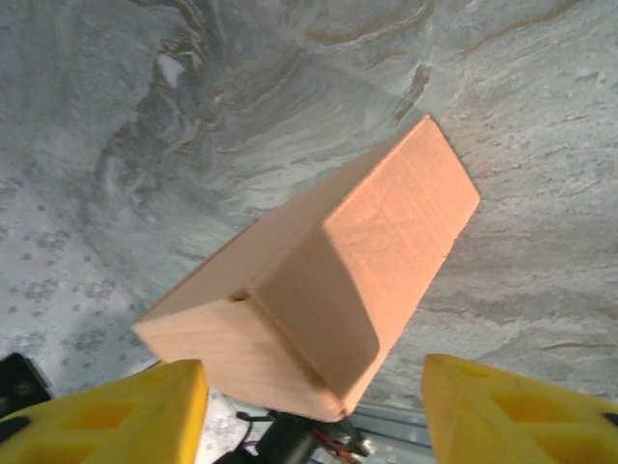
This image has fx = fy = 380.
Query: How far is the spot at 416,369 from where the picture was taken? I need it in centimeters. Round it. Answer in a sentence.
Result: From where the picture was taken, the spot at 416,369 is about 25 cm away.
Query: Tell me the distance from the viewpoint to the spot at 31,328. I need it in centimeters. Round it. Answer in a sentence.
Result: From where the picture was taken, the spot at 31,328 is about 60 cm away.
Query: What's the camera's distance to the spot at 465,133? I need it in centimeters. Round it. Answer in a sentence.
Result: Relative to the camera, the spot at 465,133 sits at a depth of 14 cm.
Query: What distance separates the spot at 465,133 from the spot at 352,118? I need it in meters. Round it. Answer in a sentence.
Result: Going straight from the spot at 465,133 to the spot at 352,118 covers 0.05 m.
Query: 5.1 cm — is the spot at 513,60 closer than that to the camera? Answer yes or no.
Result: no
